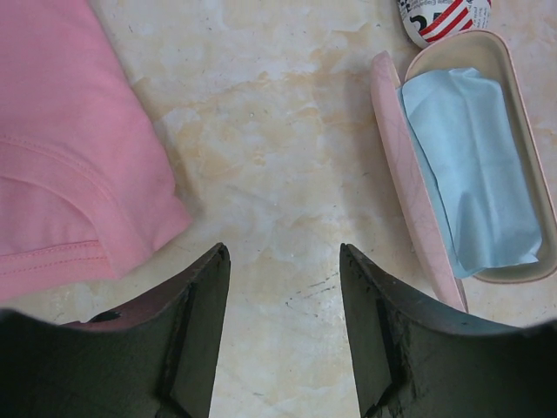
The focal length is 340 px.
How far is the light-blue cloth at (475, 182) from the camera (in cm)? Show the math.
Actual size ≈ 13.0 cm
Edges: (443, 69), (500, 267)
Size in the image = sqrt((500 - 443)^2 + (267 - 69)^2) = 206 px
Depth = focal length * actual size / size in the image = 340 * 13.0 / 206 = 21.5 cm
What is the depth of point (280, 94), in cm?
21.4
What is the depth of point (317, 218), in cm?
21.9
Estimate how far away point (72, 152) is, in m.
0.17
